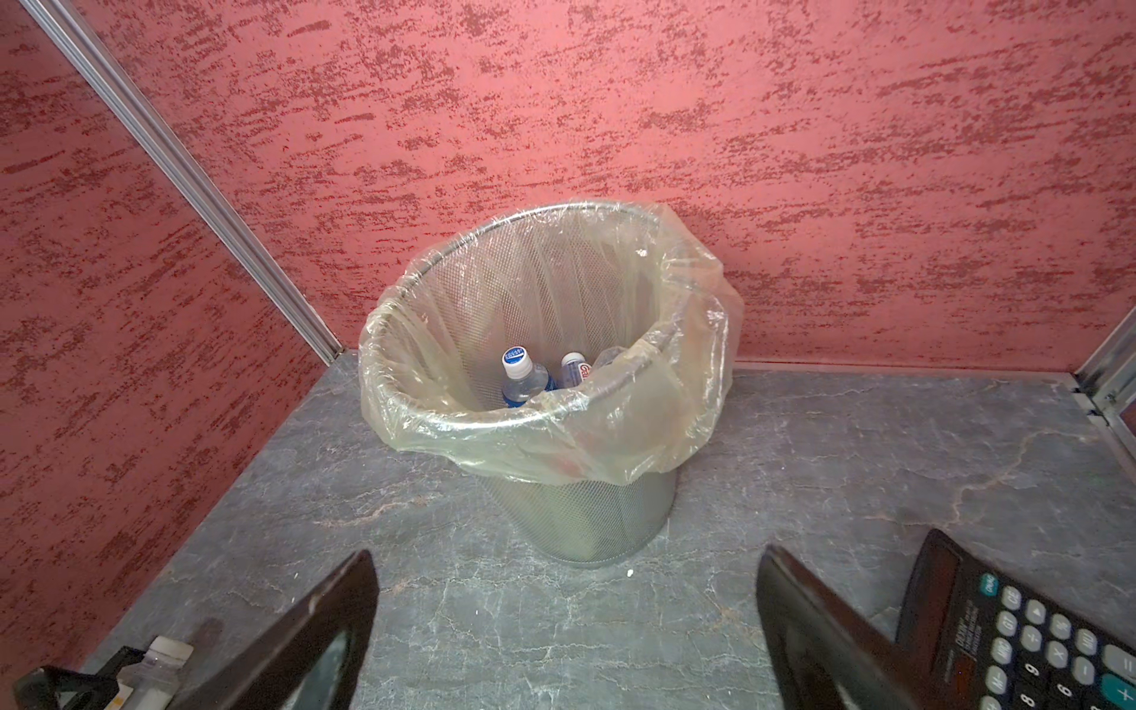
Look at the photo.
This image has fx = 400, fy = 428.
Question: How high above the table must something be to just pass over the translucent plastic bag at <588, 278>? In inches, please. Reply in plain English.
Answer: Its top is 11.3 inches up.

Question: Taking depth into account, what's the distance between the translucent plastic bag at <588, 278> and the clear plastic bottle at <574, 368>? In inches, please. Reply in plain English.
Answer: Best guess: 4.5 inches.

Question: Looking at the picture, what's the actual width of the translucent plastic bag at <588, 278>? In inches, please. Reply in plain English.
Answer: About 11.0 inches across.

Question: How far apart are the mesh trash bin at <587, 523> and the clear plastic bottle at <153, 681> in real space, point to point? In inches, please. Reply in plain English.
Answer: roughly 21.1 inches

